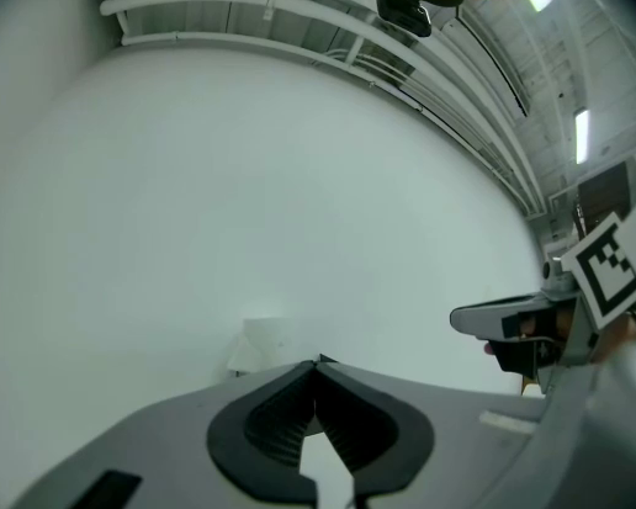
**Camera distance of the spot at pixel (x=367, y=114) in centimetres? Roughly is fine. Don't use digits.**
eighty-two centimetres

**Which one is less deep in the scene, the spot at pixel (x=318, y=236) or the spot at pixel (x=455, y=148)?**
the spot at pixel (x=318, y=236)

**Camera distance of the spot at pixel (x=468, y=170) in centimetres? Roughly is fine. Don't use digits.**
one hundred twenty-five centimetres

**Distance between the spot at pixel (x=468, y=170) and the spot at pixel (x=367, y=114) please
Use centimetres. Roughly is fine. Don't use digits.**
one hundred seven centimetres

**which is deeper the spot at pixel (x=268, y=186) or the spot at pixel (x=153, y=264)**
the spot at pixel (x=268, y=186)

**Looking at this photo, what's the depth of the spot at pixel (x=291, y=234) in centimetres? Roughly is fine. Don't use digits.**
forty-three centimetres

